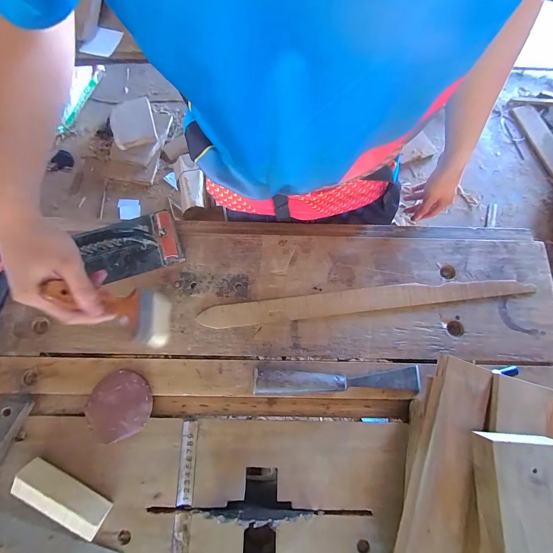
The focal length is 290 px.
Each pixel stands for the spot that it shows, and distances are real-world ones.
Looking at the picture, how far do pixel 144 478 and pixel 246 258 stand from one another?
35.8cm

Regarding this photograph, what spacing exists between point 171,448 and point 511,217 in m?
1.900

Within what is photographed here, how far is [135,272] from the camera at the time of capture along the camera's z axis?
47.0 centimetres

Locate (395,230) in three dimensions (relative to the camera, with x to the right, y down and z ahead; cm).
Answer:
(21.5, -8.3, 51.9)

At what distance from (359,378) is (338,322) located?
0.297 feet

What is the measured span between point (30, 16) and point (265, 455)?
56.9cm

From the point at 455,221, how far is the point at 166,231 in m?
1.705

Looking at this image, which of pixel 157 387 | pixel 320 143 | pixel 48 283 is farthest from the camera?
pixel 157 387

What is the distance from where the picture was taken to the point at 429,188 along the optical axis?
55.7 centimetres

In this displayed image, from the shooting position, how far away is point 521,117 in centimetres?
172.3

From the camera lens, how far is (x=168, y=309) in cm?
45.6

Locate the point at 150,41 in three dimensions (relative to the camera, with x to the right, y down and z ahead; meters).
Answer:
(-0.100, -0.187, 0.227)

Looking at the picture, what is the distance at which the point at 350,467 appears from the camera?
41.4cm

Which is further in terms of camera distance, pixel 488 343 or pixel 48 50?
pixel 488 343

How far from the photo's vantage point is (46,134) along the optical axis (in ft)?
1.047

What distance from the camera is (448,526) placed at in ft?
1.144

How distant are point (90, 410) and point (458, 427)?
0.508 m

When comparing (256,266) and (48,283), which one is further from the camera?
(256,266)

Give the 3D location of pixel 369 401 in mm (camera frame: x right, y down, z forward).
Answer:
(146, 196, 449)

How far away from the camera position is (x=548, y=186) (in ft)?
5.269

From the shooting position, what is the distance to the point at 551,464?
0.312 m

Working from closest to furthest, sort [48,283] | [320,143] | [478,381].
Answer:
[320,143] → [48,283] → [478,381]

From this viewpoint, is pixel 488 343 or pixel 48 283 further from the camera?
pixel 488 343
